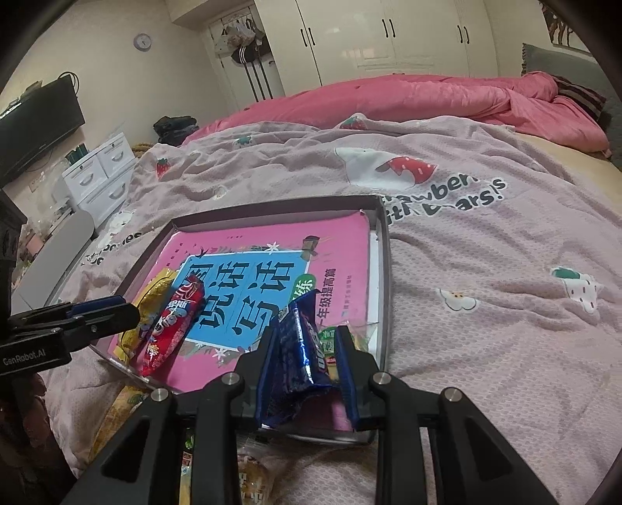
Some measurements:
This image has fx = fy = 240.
Operator: What distance is there between the red packet at pixel [175, 322] and pixel [186, 326]?
Robot: 1.2 cm.
Operator: What's the depth of the blue snack packet at pixel [299, 349] in this frame?
1: 21.7 cm
2: 41.1 cm
3: 6.0 cm
4: 11.5 cm
Robot: 4
Operator: Order the red packet at pixel [175, 322] and pixel [453, 119] by distance to the camera: which is closest?
1: pixel [453, 119]
2: the red packet at pixel [175, 322]
Robot: 2
Operator: Which is farther out, pixel [314, 449] or pixel [388, 216]?
1: pixel [388, 216]
2: pixel [314, 449]
Robot: 1
